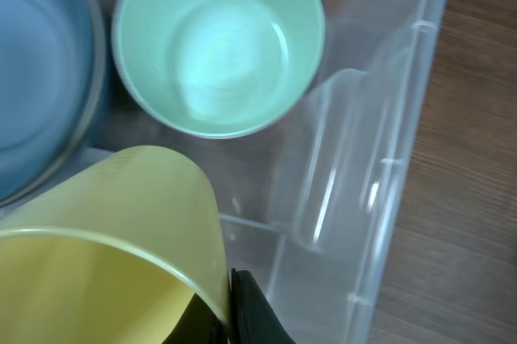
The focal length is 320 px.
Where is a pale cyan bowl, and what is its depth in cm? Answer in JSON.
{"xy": [219, 52], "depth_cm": 22.9}
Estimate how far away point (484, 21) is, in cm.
24.3
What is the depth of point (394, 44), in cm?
24.6
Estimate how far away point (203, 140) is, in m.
0.25
